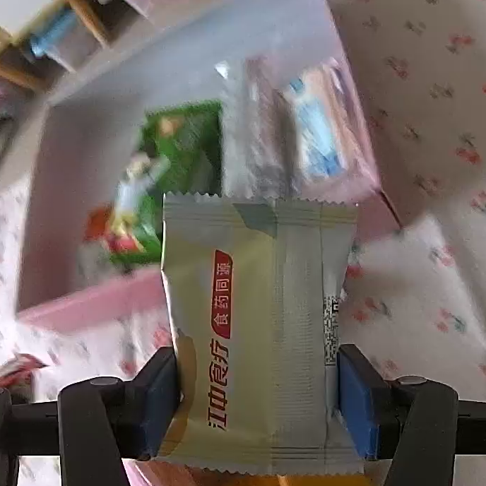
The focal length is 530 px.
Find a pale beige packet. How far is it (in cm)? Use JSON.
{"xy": [261, 330], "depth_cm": 12.1}
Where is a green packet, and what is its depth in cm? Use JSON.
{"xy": [176, 161], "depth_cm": 30.5}
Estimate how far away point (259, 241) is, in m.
0.126
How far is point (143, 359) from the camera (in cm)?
31.2
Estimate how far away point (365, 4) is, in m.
0.343
